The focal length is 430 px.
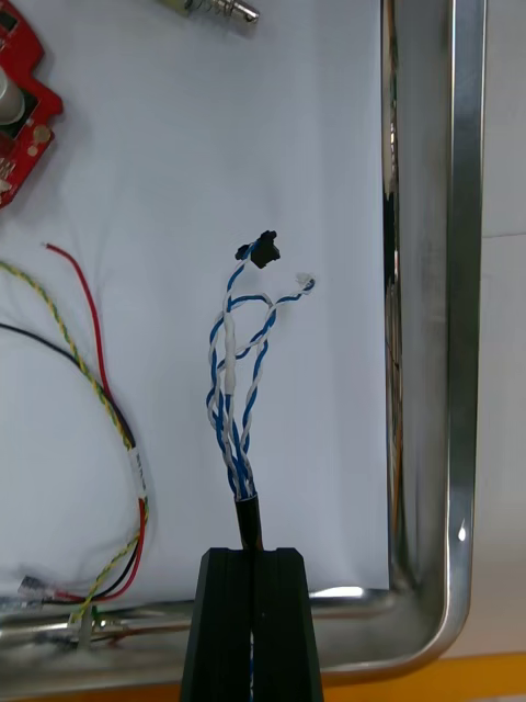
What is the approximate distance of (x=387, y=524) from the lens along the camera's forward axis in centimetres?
20.4

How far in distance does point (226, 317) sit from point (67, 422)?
0.277ft

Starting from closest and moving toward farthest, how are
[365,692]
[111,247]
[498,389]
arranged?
[111,247] < [498,389] < [365,692]

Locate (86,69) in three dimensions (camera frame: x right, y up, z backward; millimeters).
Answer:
(-61, 103, -157)

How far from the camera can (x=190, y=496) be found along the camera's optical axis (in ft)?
0.652

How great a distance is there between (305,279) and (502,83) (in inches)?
4.12

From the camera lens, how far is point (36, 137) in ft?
0.510

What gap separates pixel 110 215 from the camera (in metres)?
0.169

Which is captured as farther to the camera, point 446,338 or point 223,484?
point 223,484

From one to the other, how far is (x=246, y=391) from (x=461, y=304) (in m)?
0.091

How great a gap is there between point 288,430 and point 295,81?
139 millimetres

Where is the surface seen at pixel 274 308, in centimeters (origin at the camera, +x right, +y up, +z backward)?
(0.9, 1.7, -18.0)

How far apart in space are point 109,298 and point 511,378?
0.585 ft

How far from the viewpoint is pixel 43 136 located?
0.156 m

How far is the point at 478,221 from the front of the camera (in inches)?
5.67

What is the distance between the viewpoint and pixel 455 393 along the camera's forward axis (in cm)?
15.7

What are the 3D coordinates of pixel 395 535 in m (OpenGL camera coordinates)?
(0.067, -0.087, -0.203)

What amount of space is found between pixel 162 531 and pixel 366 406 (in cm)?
11.1

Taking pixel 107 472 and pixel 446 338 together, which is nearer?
pixel 446 338

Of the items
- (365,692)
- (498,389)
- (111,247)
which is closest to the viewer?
(111,247)

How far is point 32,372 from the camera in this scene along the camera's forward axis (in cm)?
18.3

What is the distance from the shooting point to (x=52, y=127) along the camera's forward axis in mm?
161
